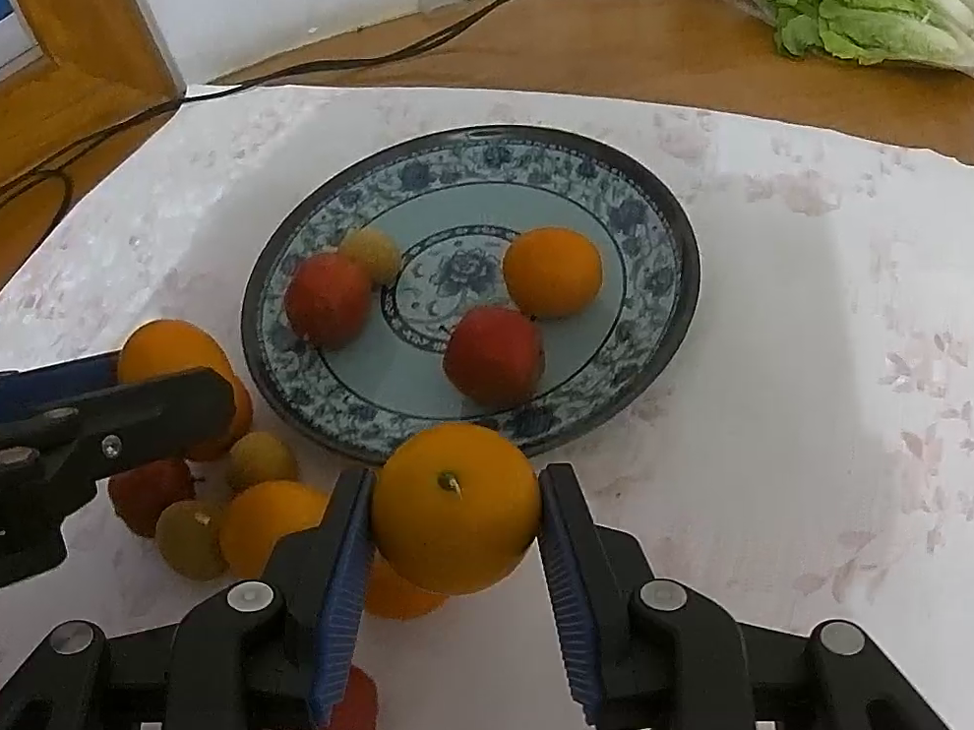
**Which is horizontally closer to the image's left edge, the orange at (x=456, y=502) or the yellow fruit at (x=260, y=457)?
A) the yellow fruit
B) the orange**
A

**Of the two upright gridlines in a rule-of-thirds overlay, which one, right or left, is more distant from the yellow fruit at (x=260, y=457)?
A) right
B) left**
A

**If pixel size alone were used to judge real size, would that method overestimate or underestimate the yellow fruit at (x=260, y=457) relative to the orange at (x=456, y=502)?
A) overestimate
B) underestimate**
B

